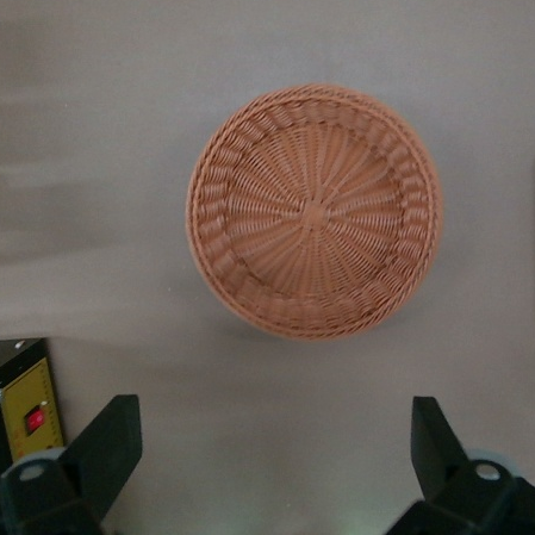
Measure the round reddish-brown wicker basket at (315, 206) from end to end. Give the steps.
Physical span ≈ 28.9 cm
Edges: (187, 212), (441, 212)
Span in pixels = 441 - 187 = 254 px
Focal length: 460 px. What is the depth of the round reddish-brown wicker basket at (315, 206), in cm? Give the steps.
Depth = focal length × physical span / span in pixels = 460 × 28.9 / 254 = 52.3 cm
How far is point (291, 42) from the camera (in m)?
0.543
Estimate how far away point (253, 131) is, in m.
0.532
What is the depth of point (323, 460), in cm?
64.7
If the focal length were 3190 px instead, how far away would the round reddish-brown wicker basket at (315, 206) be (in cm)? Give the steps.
Depth = focal length × physical span / span in pixels = 3190 × 28.9 / 254 = 363.0 cm
